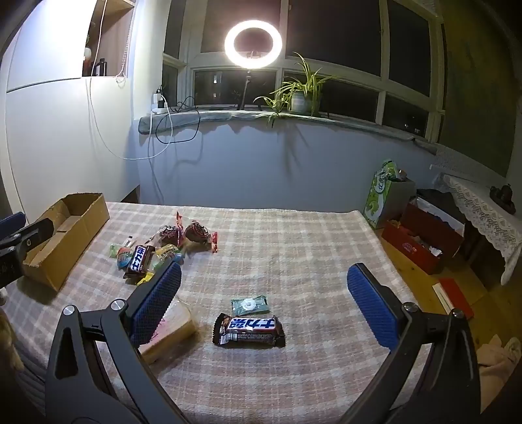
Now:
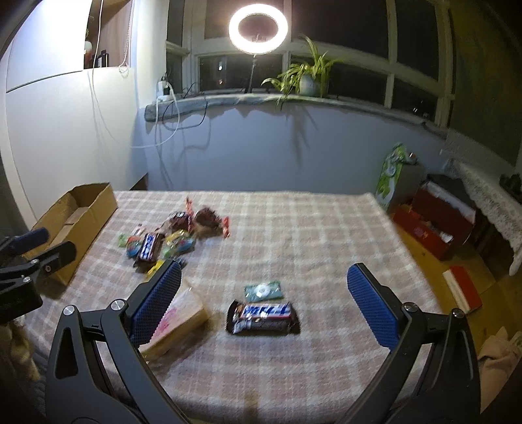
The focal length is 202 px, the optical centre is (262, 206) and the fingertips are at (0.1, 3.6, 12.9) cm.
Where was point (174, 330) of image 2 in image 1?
[162, 340]
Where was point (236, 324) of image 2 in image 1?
[223, 336]
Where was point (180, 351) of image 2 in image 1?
[169, 360]
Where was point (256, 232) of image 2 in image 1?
[244, 248]
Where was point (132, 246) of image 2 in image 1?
[123, 257]
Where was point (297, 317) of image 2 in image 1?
[282, 330]
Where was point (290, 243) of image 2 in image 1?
[277, 259]
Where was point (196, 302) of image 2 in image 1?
[184, 314]
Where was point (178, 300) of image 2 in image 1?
[166, 312]
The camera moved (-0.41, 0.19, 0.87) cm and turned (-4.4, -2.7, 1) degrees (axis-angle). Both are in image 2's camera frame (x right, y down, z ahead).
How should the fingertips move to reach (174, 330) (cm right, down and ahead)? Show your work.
Match in image 1: (162, 340)
Lens distortion: too large to triangulate
Estimated depth: about 16.1 cm
Right of the camera: about -9.0 cm
Down from the camera: about 12.7 cm
From the fingertips = (right, down, depth) - fingertips = (-9.0, 12.7, 16.1) - (0.1, 3.6, 12.9) = (-9.1, 9.1, 3.2) cm
Between the fingers? no
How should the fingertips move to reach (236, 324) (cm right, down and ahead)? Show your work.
Match in image 1: (223, 336)
Lens distortion: too large to triangulate
Estimated depth: about 19.2 cm
Right of the camera: about -2.8 cm
Down from the camera: about 13.0 cm
From the fingertips = (right, down, depth) - fingertips = (-2.8, 13.0, 19.2) - (0.1, 3.6, 12.9) = (-2.9, 9.4, 6.3) cm
Between the fingers? no
